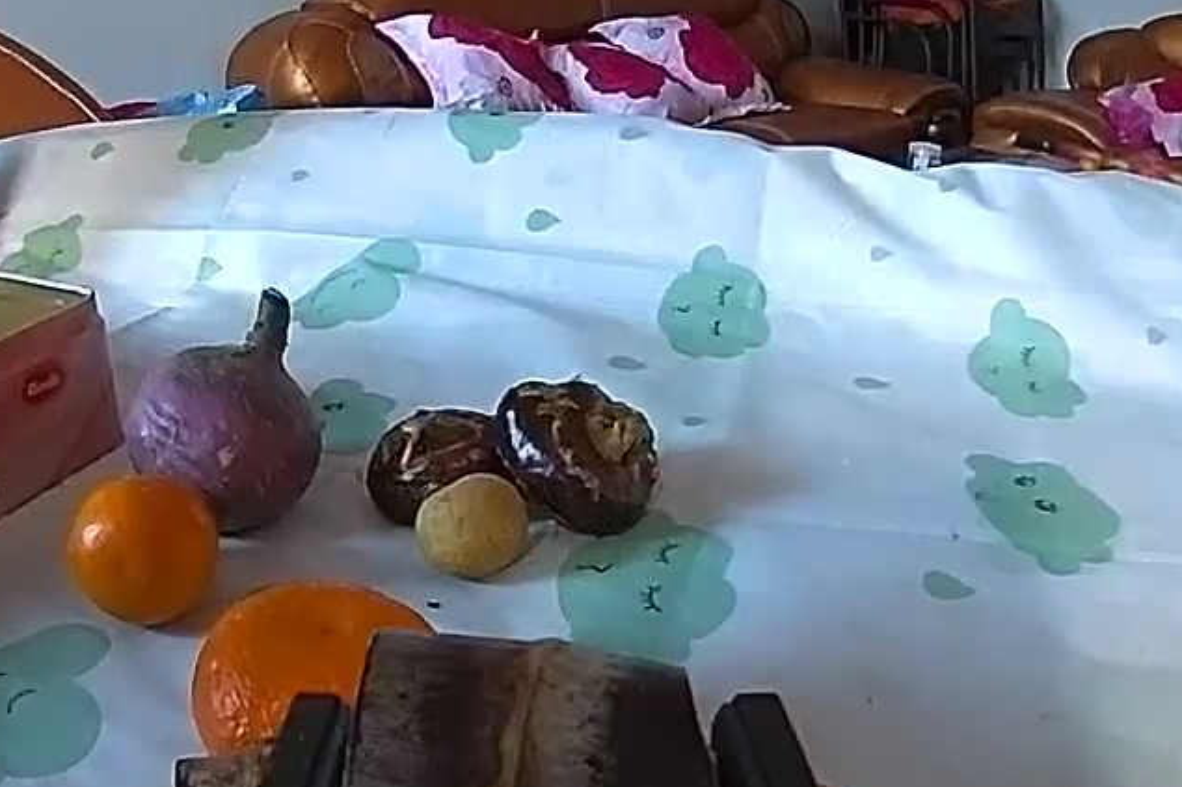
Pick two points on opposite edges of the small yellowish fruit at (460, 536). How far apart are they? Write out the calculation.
True size ≈ 2.7 cm
Edge pixels: (423, 555), (525, 504)
Size in pixels = √((525 - 423)² + (555 - 504)²) = 114 px
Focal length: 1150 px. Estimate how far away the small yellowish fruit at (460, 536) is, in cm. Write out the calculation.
Depth = focal length × true size / size in pixels = 1150 × 2.7 / 114 = 27.2 cm
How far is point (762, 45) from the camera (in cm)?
350.2
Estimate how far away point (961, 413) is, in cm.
36.2
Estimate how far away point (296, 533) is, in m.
0.294
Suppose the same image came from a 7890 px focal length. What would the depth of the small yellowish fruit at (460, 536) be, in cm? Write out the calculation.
Depth = focal length × true size / size in pixels = 7890 × 2.7 / 114 = 186.9 cm
